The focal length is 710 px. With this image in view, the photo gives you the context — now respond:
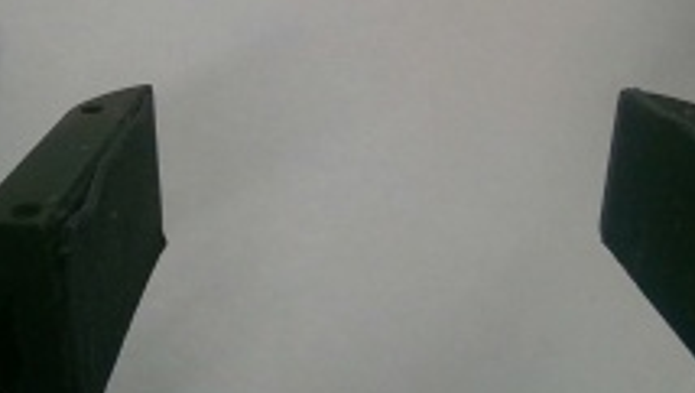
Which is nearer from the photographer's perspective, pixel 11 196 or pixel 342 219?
pixel 11 196

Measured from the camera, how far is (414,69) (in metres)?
0.211

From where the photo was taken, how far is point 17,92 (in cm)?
15.6

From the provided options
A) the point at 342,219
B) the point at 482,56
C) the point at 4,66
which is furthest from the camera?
the point at 482,56

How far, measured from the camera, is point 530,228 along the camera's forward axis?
0.209 m

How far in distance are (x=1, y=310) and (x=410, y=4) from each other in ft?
0.571

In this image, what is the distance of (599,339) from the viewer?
20.7cm

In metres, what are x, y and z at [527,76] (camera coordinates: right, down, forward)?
(0.058, -0.040, 0.231)

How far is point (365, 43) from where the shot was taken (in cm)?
20.5

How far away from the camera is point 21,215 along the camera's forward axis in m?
0.070

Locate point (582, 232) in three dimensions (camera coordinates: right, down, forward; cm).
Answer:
(7.0, 1.0, 21.8)

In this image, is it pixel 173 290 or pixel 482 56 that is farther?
pixel 482 56

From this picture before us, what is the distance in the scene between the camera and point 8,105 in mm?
154

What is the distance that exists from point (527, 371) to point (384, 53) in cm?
9.6

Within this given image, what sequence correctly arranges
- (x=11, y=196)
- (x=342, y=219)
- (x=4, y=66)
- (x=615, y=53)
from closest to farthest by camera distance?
1. (x=11, y=196)
2. (x=4, y=66)
3. (x=342, y=219)
4. (x=615, y=53)

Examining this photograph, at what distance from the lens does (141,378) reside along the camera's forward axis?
149 mm

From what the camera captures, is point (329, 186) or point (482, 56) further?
point (482, 56)

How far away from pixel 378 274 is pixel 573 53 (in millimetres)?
116

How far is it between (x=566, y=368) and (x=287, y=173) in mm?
93

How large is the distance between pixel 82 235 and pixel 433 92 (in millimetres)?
151

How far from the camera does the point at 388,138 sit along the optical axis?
198 mm

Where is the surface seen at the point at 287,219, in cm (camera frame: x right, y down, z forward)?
(-1.5, 0.5, 17.6)

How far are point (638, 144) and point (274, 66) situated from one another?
121 millimetres
